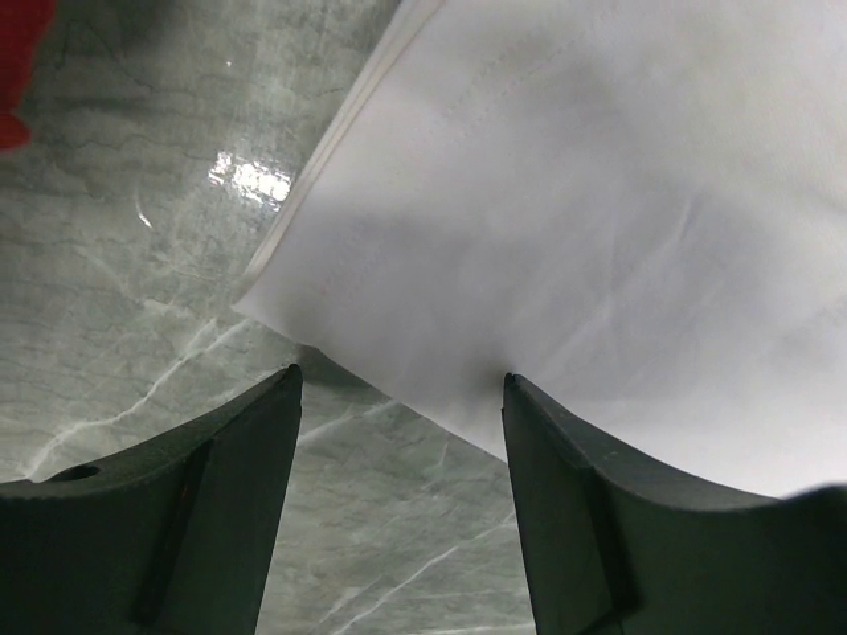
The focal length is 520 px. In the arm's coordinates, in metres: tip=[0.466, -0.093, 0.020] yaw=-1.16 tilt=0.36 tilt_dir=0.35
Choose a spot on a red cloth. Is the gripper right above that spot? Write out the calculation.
Red cloth: pixel (28, 29)
Going straight down, the gripper lands at: (401, 371)
Gap right in the image ≈ -0.051 m
Gap up in the image ≈ 0.089 m
Image right, in the arm's axes = (cos(yaw), sin(yaw)) = (cos(-1.16), sin(-1.16)) = (0.399, -0.917)
Image up, in the arm's axes = (-sin(yaw), cos(yaw)) = (0.917, 0.399)
Move = gap right × image right + gap up × image up = -0.051 × (0.399, -0.917) + 0.089 × (0.917, 0.399) = (0.061, 0.082) m
Goal = tip + move = (0.466, -0.093) + (0.061, 0.082) = (0.527, -0.011) m
Distance to move = √(0.061² + 0.082²) = 0.102 m
Lined up (within 0.02 m)? 0.102 ≥ 0.02, so no
